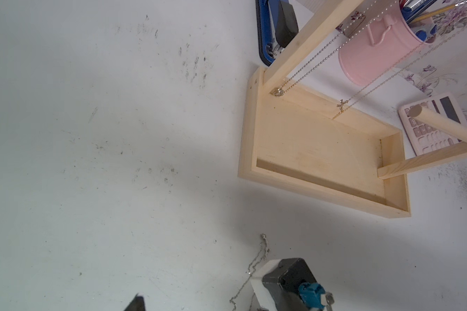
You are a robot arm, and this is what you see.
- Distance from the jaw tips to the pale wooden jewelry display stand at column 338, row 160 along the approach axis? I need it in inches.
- 11.9 inches
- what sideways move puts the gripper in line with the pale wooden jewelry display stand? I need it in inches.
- right by 8.2 inches
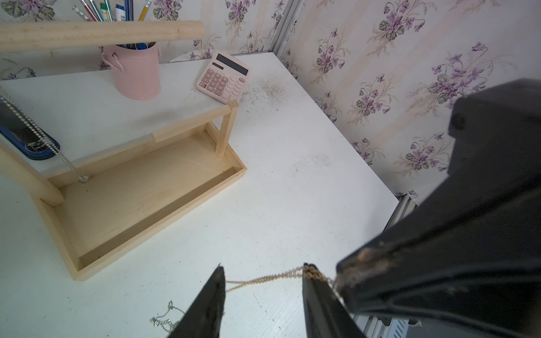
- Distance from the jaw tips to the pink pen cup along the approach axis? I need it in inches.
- 13.8 inches
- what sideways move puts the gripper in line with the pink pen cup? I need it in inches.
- left by 10.2 inches
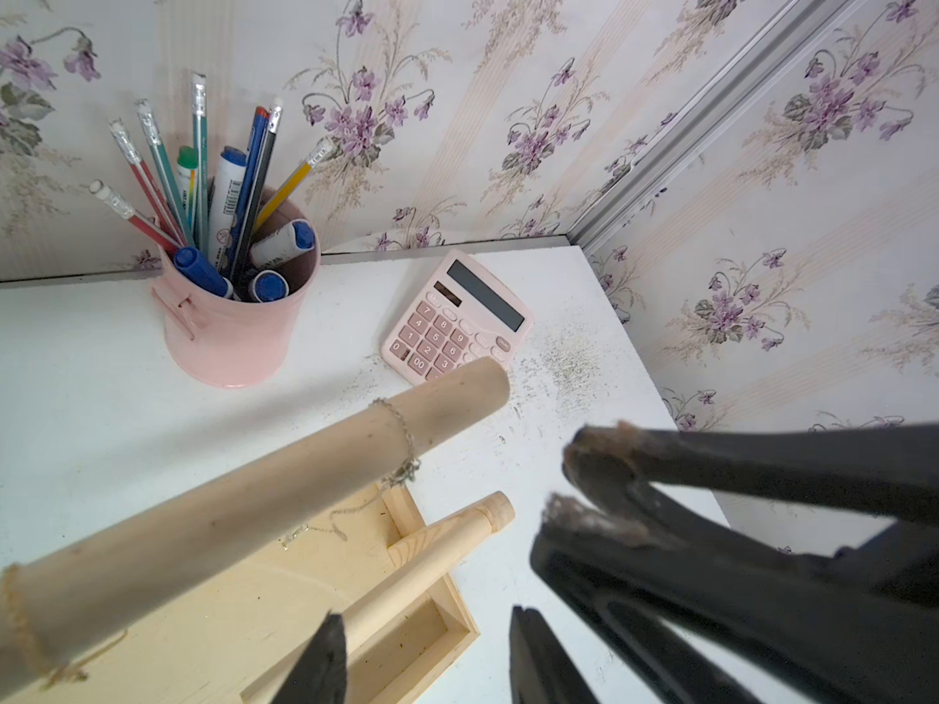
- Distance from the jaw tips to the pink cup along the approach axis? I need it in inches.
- 7.9 inches
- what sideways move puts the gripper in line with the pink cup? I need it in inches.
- left by 5.3 inches
